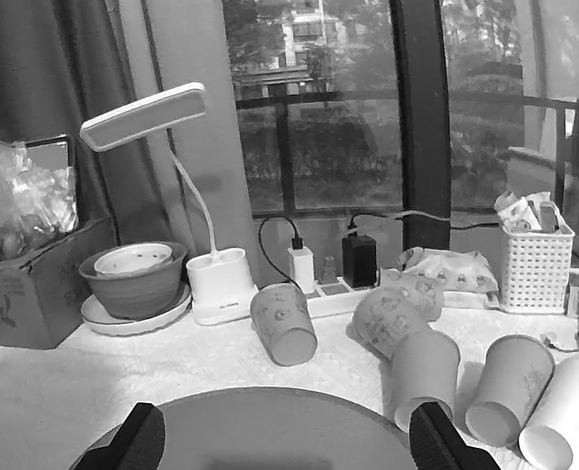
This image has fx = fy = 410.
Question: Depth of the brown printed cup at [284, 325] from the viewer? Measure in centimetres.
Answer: 44.4cm

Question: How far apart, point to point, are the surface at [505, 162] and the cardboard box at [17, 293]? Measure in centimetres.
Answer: 80.7cm

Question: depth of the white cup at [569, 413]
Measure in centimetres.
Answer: 23.7cm

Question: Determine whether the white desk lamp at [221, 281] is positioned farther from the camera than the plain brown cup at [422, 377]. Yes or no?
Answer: yes

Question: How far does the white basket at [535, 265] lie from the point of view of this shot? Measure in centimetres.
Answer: 47.9cm

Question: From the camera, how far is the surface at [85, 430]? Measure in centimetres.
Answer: 34.9cm

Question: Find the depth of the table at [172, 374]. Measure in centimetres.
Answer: 44.7cm

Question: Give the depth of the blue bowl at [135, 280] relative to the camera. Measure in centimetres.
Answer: 52.8cm

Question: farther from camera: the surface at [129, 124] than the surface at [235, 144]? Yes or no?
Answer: no

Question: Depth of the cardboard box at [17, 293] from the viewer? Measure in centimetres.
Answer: 48.0cm

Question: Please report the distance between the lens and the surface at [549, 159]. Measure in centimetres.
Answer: 65.1cm

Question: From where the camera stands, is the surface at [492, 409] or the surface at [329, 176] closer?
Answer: the surface at [492, 409]

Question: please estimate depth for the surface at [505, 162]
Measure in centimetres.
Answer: 66.0cm

